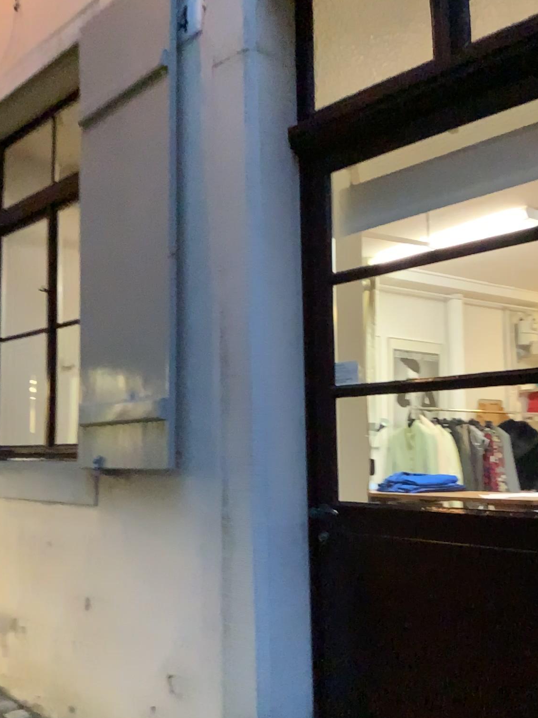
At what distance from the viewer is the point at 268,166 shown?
2.42m

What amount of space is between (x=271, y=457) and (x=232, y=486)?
0.16m

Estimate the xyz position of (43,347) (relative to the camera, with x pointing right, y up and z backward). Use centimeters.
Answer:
(-111, 6, -373)

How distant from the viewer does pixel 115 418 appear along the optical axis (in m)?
2.72

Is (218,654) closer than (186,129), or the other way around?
(218,654)

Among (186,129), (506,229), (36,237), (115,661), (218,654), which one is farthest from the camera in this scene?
(36,237)

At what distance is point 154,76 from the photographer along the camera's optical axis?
268 centimetres

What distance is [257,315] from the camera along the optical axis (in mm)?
2355

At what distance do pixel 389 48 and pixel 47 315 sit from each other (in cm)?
215

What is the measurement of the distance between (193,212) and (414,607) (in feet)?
4.65

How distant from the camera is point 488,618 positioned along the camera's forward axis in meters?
1.93

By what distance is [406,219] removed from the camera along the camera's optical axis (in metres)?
2.31

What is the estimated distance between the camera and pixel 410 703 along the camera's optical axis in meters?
2.09

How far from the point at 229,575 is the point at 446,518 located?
2.36ft

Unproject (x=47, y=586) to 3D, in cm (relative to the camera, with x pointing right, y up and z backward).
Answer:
(-93, -96, -317)

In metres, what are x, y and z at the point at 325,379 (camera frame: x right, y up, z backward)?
(0.18, -0.07, -2.41)

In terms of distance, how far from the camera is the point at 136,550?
2.71 meters

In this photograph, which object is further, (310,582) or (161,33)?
(161,33)

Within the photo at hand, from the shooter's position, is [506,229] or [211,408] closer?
[506,229]

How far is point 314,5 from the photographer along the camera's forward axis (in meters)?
2.56

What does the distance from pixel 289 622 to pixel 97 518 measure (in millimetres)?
968

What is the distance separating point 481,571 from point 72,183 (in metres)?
2.74

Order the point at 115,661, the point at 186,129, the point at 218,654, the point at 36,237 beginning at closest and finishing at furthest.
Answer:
the point at 218,654 → the point at 186,129 → the point at 115,661 → the point at 36,237
